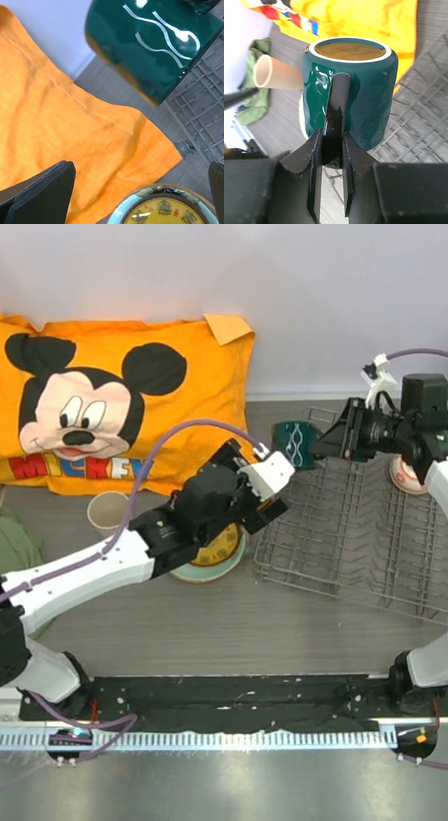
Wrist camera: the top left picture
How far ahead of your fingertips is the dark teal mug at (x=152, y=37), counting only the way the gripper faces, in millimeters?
Close to 72 mm.
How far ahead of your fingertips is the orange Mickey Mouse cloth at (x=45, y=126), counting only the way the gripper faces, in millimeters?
Close to 165 mm.
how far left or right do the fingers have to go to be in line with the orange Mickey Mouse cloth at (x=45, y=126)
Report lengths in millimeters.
About 152 mm left.
